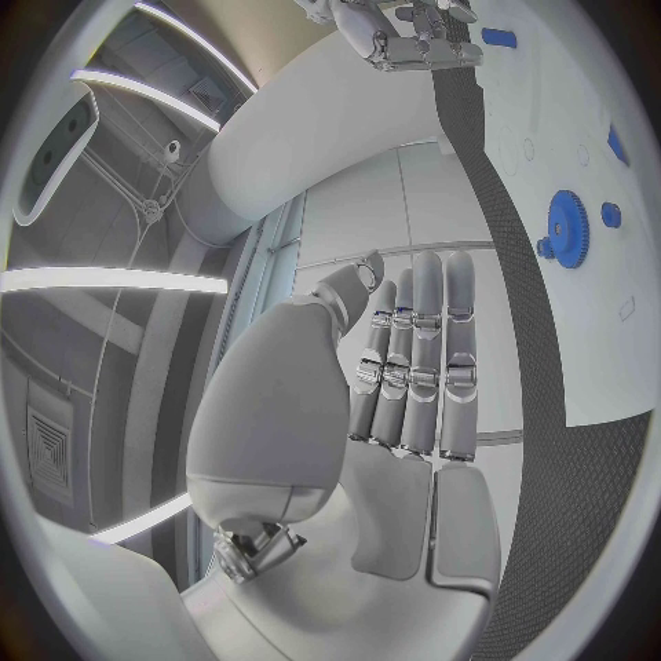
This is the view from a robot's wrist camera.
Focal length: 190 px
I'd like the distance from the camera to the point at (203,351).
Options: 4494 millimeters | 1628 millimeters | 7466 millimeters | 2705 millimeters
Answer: 1628 millimeters
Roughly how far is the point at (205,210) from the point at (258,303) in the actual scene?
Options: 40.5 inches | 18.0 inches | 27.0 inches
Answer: 40.5 inches
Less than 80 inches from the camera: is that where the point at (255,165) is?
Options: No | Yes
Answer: Yes
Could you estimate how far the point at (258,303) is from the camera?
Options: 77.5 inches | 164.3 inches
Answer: 77.5 inches
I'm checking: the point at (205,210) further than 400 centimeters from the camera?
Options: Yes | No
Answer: No
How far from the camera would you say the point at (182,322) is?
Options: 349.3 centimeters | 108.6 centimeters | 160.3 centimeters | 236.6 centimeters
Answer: 160.3 centimeters
